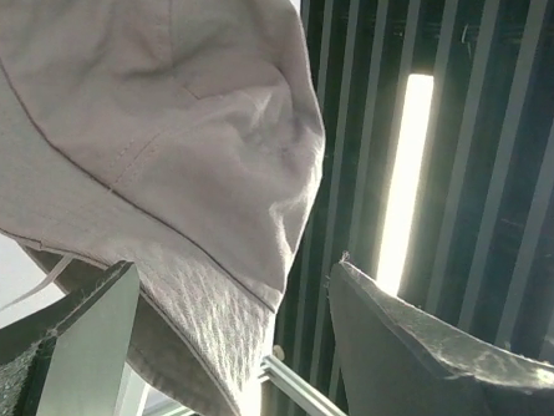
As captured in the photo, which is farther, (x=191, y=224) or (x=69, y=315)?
(x=191, y=224)

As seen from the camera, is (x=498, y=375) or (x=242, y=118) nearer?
(x=498, y=375)

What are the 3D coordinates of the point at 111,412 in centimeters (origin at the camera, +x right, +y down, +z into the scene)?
(-4.2, 5.2, 12.0)

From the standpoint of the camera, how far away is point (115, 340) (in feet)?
0.404

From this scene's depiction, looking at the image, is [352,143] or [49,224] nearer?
[49,224]

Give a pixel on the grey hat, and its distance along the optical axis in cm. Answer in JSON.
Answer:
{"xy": [116, 67], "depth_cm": 20.1}

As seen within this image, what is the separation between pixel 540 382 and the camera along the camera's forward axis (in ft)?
0.209

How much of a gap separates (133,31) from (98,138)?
56mm

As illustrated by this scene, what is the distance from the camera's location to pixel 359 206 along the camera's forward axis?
2.608m

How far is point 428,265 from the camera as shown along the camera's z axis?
2.287m

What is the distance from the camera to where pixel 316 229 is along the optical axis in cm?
292.7

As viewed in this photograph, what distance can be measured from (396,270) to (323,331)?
0.885 m

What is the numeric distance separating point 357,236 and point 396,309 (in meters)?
2.600

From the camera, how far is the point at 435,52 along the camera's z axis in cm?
209.9

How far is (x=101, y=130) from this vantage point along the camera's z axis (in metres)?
0.183

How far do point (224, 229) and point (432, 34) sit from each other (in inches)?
84.13

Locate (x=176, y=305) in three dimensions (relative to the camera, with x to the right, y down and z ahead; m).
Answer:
(-0.034, 0.033, 0.161)

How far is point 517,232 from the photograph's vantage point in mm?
1925
